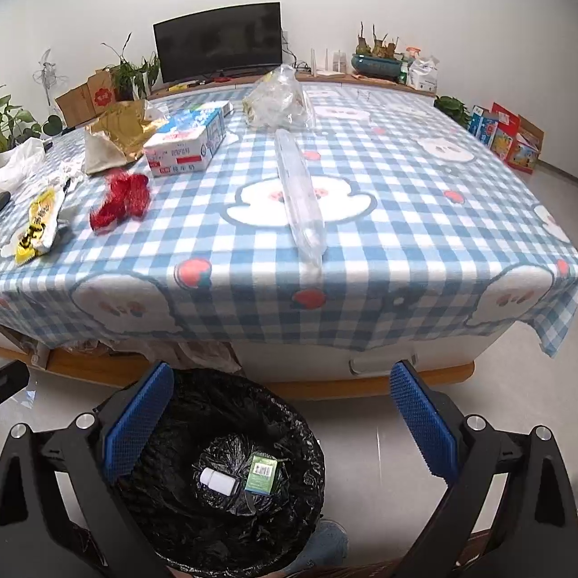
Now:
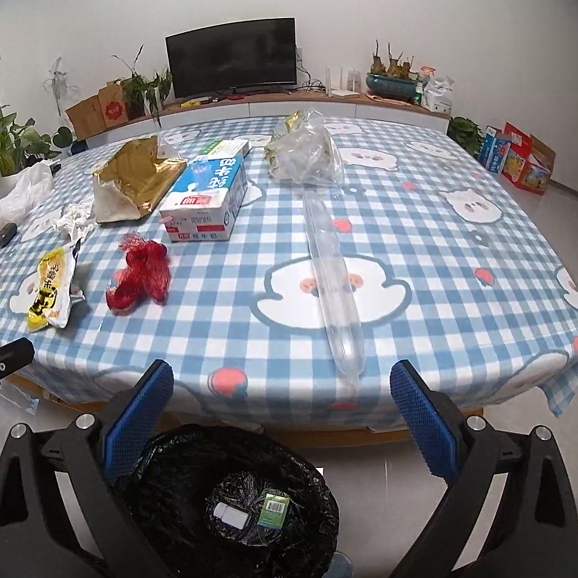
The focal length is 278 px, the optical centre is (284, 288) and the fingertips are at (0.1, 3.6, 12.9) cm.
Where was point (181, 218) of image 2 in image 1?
[162, 152]
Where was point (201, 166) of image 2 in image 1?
[183, 116]
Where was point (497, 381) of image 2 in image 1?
[475, 284]
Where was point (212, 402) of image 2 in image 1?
[179, 299]
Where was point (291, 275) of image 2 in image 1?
[260, 190]
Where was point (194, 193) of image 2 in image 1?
[175, 132]
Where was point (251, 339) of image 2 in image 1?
[218, 236]
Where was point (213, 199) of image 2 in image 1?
[192, 133]
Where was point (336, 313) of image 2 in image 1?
[300, 213]
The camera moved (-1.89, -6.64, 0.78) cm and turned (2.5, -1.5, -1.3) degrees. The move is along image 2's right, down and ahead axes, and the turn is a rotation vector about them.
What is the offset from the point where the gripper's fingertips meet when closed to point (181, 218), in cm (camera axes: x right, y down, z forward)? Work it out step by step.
Same point in image 1: (162, 152)
Lens distortion: too large to triangulate
Estimated depth ~ 24.2 cm
Right of the camera ~ -9.7 cm
Down from the camera ~ -6.5 cm
From the fingertips = (right, down, depth) - fingertips = (-9.7, -6.5, 24.2) - (0.1, 3.6, 12.9) = (-9.8, -10.1, 11.3) cm
Is that point where the fingertips would close? no
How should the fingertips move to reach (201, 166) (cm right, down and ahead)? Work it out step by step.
Same point in image 1: (183, 116)
Lens distortion: too large to triangulate
Estimated depth ~ 28.9 cm
Right of the camera ~ -9.6 cm
Down from the camera ~ -14.1 cm
From the fingertips = (right, down, depth) - fingertips = (-9.6, -14.1, 28.9) - (0.1, 3.6, 12.9) = (-9.7, -17.7, 16.0) cm
Is that point where the fingertips would close? no
